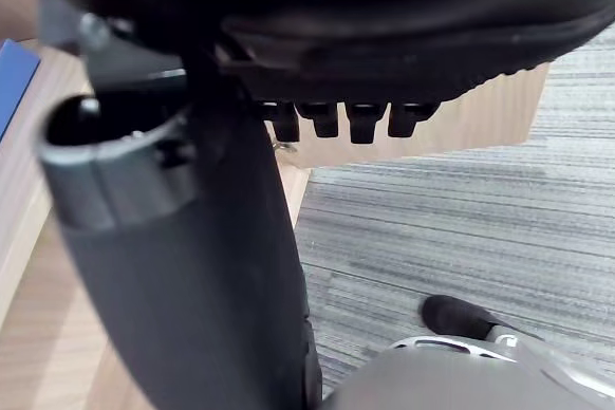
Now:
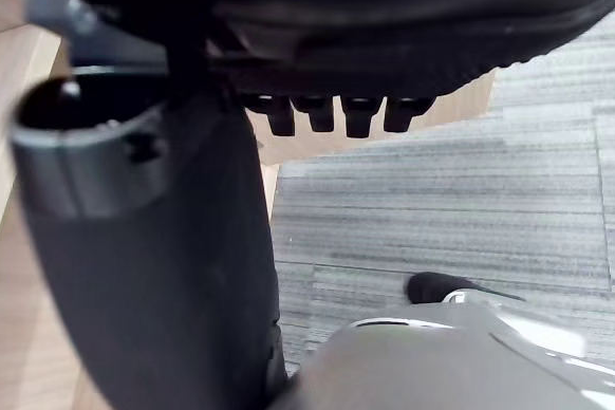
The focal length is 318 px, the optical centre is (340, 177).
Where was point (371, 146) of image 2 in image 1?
[403, 161]
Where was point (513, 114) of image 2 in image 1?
[556, 145]
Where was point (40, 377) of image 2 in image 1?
[72, 337]
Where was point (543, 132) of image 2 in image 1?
[588, 167]
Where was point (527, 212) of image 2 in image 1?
[560, 250]
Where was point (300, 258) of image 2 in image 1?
[319, 262]
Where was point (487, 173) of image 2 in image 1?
[521, 203]
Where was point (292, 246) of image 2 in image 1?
[313, 249]
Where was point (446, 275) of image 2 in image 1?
[464, 301]
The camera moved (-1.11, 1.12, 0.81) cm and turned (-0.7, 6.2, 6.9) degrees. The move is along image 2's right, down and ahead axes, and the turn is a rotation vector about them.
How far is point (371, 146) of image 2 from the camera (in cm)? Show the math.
Match in image 1: (403, 161)
Lens distortion: small
Corrected for the turn = (403, 161) rotated by (0.7, -6.2, -6.9) degrees = (365, 152)
Shift in x = 365 − 371 = -6 px, too small to triangulate
Depth by eye ≈ 67.5 cm
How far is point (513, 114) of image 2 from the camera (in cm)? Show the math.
Match in image 1: (556, 145)
Lens distortion: small
Corrected for the turn = (556, 145) rotated by (0.7, -6.2, -6.9) degrees = (504, 121)
Shift in x = 504 − 513 = -9 px, too small to triangulate
Depth by eye ≈ 60.4 cm
